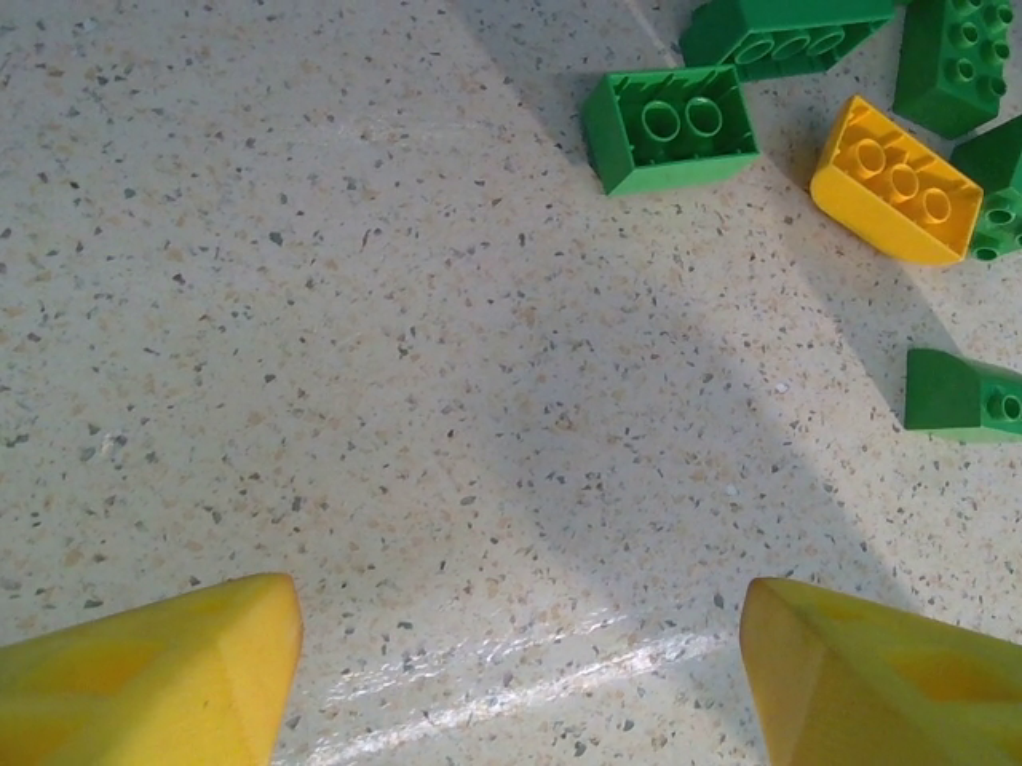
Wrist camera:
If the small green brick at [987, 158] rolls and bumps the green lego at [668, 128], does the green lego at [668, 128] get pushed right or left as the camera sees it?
left

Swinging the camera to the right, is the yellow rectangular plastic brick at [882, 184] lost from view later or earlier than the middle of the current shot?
later

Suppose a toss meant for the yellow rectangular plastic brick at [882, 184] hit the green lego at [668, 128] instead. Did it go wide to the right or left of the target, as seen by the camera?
left

